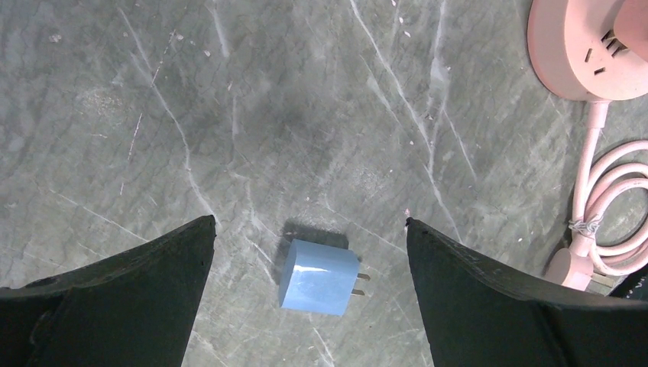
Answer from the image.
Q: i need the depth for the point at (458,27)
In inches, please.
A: 8.1 inches
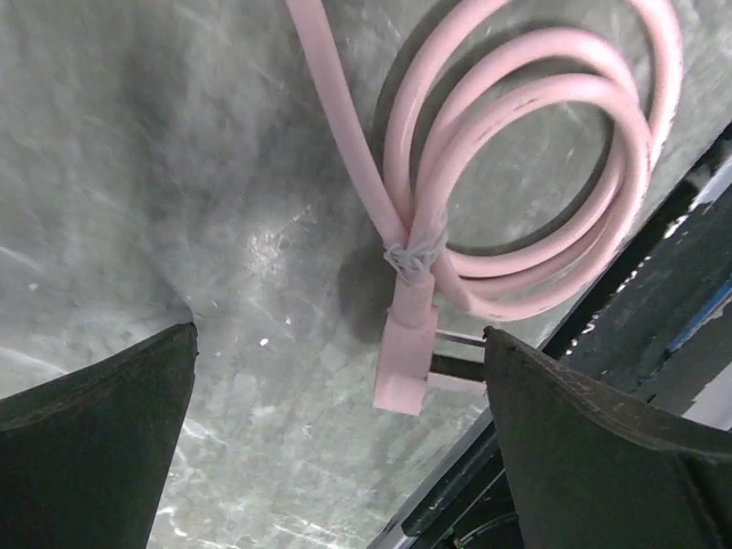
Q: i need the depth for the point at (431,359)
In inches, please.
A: 6.8 inches
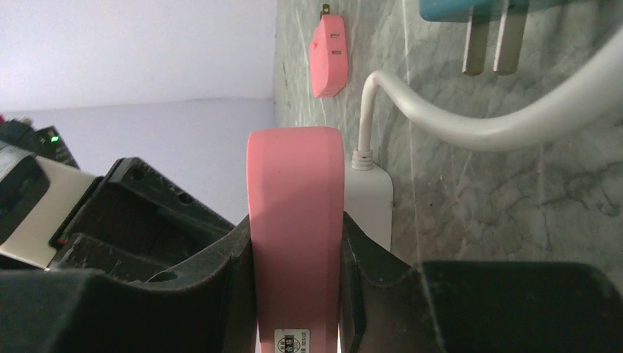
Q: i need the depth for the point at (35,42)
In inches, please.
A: 24.7 inches
